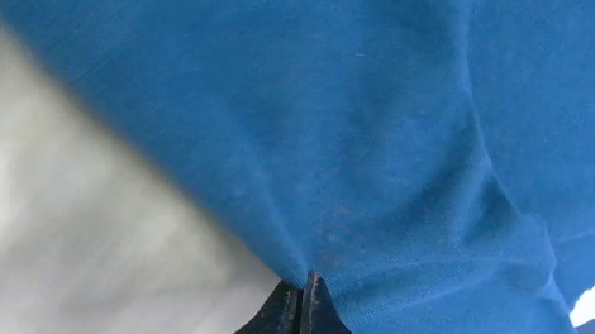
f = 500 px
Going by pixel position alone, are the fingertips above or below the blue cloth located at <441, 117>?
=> In the picture, the fingertips are below the blue cloth located at <441, 117>.
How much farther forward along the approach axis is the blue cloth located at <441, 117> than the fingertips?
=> Something like 2.0in.
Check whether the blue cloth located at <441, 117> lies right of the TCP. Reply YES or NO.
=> YES.
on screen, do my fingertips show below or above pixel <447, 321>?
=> In the picture, the fingertips are above pixel <447, 321>.
